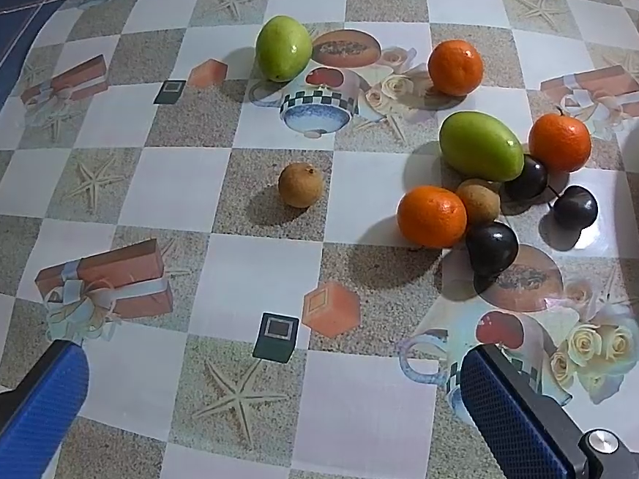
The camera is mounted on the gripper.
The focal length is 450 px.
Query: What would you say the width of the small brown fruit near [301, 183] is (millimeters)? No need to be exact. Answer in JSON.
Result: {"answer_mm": 25}
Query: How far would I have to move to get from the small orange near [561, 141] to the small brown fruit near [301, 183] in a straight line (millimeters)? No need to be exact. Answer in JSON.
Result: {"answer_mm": 152}
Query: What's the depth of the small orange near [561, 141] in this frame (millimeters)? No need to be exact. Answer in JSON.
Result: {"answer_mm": 212}
